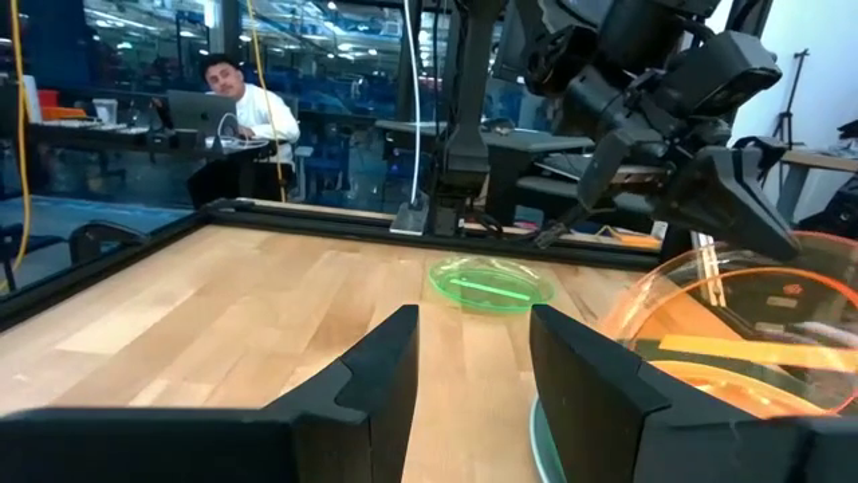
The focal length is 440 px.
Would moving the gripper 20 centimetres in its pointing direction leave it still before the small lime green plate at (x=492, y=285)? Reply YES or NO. YES.
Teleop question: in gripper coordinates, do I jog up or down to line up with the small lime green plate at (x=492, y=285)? Down.
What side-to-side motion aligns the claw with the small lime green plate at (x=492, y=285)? 6.4 centimetres to the right.
